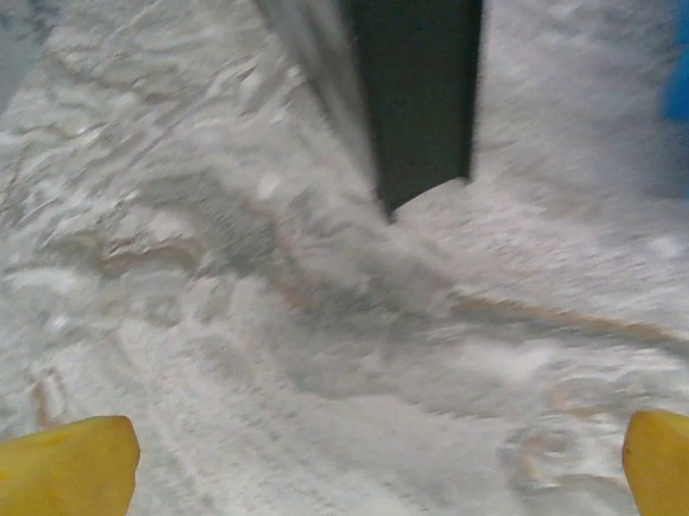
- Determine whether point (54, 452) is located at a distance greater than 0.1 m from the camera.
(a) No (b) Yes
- (a) No
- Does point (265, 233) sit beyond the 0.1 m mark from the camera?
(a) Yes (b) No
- (a) Yes
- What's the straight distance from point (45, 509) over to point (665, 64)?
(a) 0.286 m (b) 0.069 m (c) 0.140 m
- (a) 0.286 m
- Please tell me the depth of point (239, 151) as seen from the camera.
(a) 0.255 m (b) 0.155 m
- (a) 0.255 m
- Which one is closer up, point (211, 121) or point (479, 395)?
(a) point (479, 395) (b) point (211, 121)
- (a) point (479, 395)
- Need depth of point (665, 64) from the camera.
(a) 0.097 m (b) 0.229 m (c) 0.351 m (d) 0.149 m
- (b) 0.229 m
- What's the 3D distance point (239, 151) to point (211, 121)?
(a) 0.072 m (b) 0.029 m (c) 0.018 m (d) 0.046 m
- (b) 0.029 m
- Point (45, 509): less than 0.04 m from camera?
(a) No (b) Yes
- (a) No
